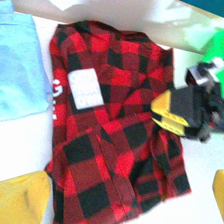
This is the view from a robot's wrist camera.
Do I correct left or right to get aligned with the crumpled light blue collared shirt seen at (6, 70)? left
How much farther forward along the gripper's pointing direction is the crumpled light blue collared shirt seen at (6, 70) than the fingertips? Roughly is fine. about 0.21 m
